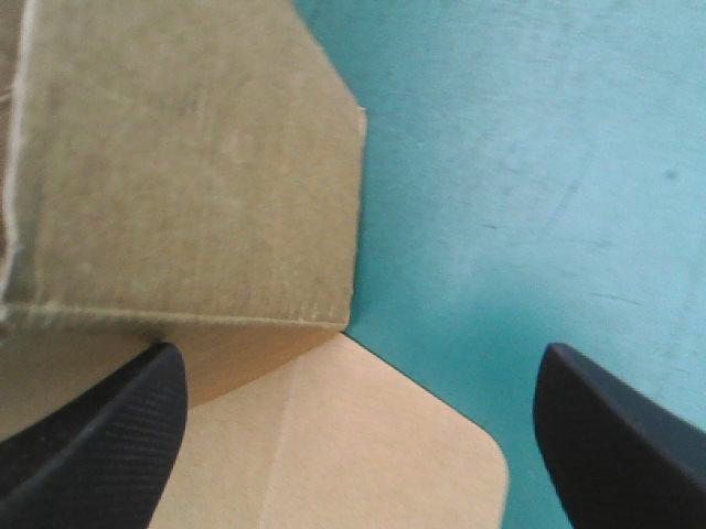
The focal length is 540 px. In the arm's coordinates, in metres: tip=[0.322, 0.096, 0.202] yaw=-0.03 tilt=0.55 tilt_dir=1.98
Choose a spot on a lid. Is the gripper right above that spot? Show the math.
Lid: at (332, 452)
Spot straight below the gripper: (422, 347)
Error right in the picture ≈ -0.041 m
Error up in the picture ≈ -0.048 m
Picture right, in the arm's axes = (cos(yaw), sin(yaw)) = (cos(-0.03), sin(-0.03)) = (1.000, -0.030)
Picture up, in the arm's axes = (-sin(yaw), cos(yaw)) = (0.030, 1.000)
Move = error right * picture right + error up * picture up = -0.041 * (1.000, -0.030) + (-0.048) * (0.030, 1.000) = (-0.042, -0.047) m
New position = tip + move = (0.322, 0.096) + (-0.042, -0.047) = (0.280, 0.049) m
Length of the move = sqrt((-0.042)^2 + (-0.047)^2) = 0.063 m
Lined up (within 0.02 m)? 0.063 >= 0.02, so no
